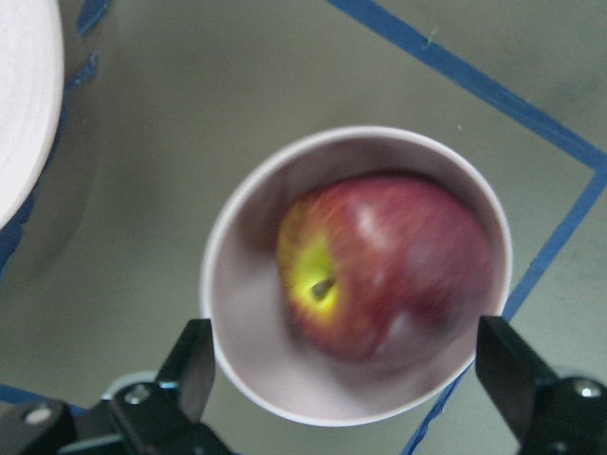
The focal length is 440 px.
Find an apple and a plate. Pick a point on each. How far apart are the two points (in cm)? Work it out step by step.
Apple: pixel (384, 261), depth ~ 15.3 cm
Plate: pixel (30, 23), depth ~ 15.9 cm
Offset across the image ~ 15.3 cm
Depth offset = 15.9 - 15.3 = 0.6 cm
Total distance = sqrt(offset across the image**2 + depth offset**2) = sqrt(15.3**2 + 0.6**2) = 15.3 cm
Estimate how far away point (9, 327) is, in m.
0.210
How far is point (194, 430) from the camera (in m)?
0.082
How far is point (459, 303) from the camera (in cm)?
16.3
